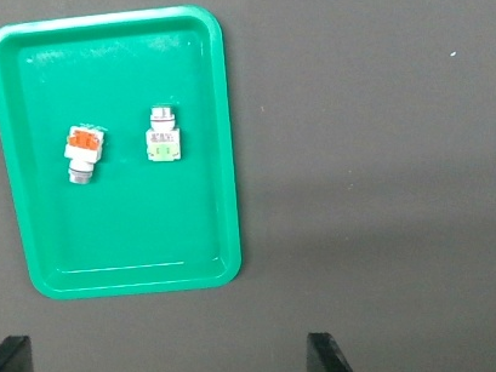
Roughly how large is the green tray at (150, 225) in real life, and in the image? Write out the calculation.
Physical span ~ 33.2 cm
Edges: (100, 14), (131, 294)
Span in pixels = sqrt((131 - 100)**2 + (294 - 14)**2) = 282 px
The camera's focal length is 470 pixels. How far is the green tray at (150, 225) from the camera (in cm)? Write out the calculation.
Distance from the camera = focal length * physical span / span in pixels = 470 * 33.2 / 282 = 55.3 cm
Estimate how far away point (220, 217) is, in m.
0.575
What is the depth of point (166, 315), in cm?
62.5
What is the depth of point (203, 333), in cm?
63.1
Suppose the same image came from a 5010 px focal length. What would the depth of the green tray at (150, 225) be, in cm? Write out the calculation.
Distance from the camera = focal length * physical span / span in pixels = 5010 * 33.2 / 282 = 589.8 cm
